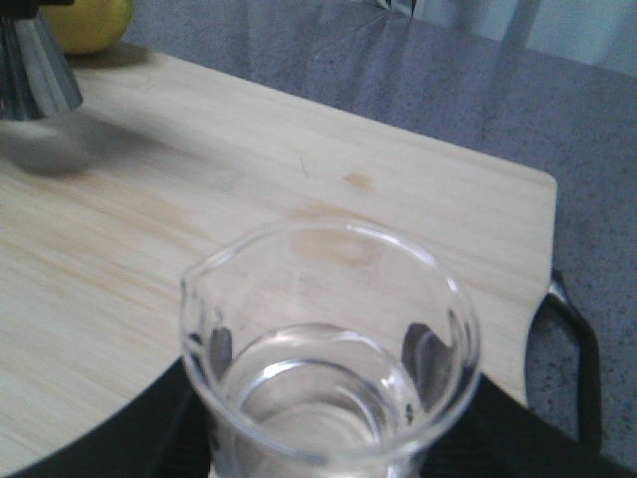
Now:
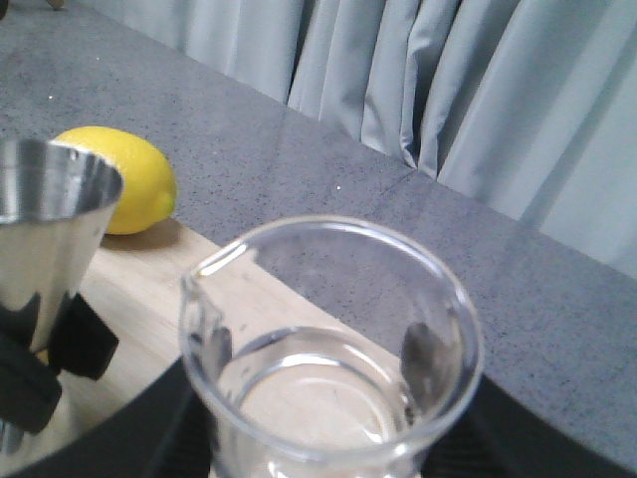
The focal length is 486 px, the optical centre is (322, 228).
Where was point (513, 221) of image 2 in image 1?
[496, 42]
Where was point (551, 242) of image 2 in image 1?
[536, 54]
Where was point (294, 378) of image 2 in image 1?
moved
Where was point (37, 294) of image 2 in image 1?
out of view
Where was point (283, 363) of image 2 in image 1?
moved
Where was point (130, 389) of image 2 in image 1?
[115, 157]
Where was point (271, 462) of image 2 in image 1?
moved
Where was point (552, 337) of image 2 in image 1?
[542, 118]
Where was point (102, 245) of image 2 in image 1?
[66, 65]
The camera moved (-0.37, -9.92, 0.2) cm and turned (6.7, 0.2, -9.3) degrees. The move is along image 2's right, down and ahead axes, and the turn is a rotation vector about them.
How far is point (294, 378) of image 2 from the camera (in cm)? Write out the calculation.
Same point in image 1: it moved, so can't triangulate
Depth by eye ≈ 12.0 cm
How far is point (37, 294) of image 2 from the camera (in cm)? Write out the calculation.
Same point in image 1: out of view, so can't triangulate
Depth by eye ≈ 13.5 cm
